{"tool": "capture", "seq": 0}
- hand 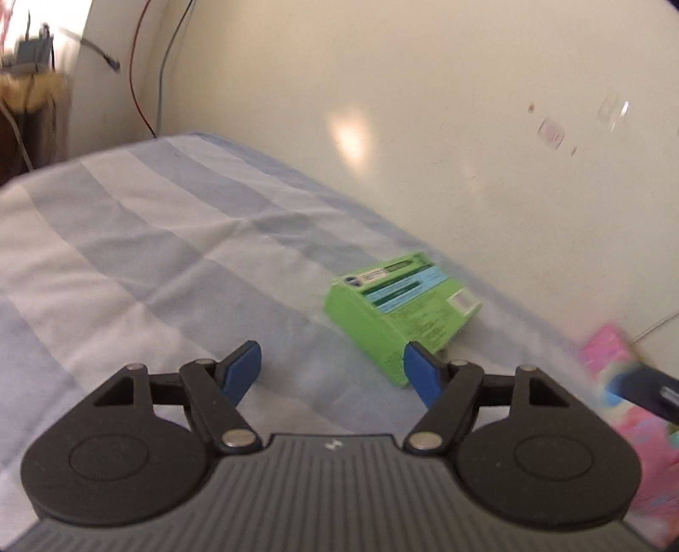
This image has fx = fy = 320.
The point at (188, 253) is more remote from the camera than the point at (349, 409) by 3 cm.
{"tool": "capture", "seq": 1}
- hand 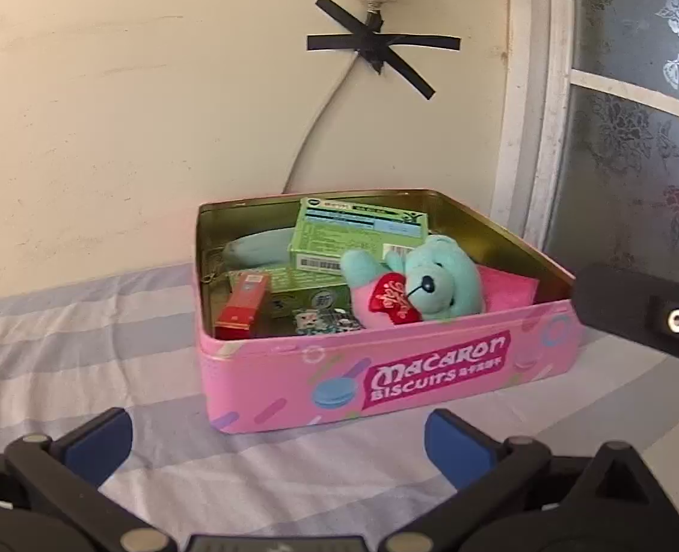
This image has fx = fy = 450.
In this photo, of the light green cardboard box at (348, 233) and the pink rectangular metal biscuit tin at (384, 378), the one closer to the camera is the pink rectangular metal biscuit tin.
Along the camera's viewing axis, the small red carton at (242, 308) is 28 cm out.
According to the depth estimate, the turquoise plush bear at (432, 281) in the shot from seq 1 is 29 cm from the camera.
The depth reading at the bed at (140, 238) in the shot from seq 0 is 17 cm.
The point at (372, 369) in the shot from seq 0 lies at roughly 18 cm from the camera.
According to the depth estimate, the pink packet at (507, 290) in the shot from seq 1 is 35 cm from the camera.
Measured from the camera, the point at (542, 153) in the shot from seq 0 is 28 cm away.
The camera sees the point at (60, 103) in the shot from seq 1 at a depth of 35 cm.
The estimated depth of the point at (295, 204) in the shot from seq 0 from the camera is 30 cm.
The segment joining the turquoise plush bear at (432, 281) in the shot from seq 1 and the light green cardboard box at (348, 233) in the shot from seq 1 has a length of 11 cm.
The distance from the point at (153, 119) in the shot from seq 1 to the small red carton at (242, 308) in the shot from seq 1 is 25 cm.
